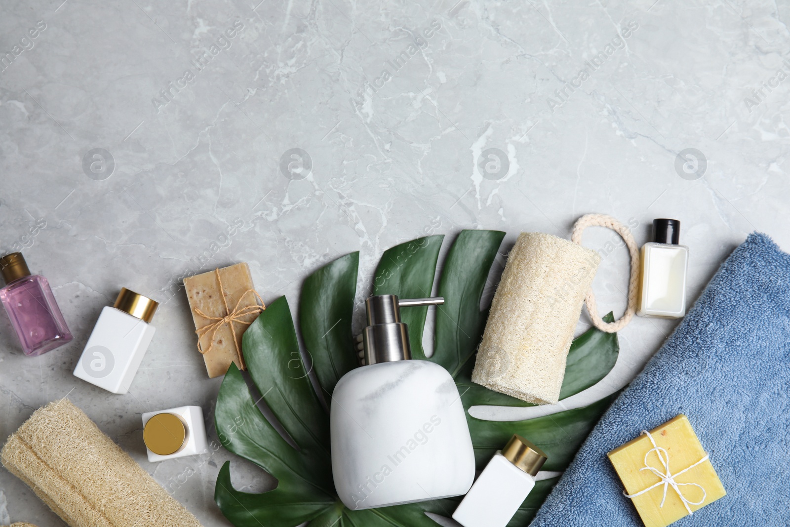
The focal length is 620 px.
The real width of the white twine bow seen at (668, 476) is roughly 7.0 centimeters.
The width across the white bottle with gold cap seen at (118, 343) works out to 4.7 centimeters.
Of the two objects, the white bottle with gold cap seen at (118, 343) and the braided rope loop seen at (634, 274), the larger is the braided rope loop.
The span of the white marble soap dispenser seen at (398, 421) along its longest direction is 15.1 centimeters.
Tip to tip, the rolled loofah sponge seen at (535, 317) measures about 13.2 centimeters.
